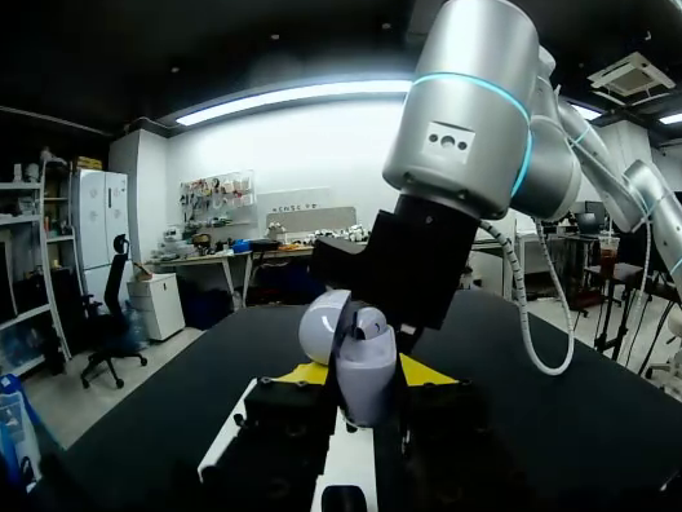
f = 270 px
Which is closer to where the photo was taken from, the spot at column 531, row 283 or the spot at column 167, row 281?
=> spot at column 167, row 281
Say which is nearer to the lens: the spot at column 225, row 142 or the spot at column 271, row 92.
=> spot at column 271, row 92
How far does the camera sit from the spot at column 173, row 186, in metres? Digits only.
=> 3.25
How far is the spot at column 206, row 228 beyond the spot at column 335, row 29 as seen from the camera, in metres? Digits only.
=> 0.95
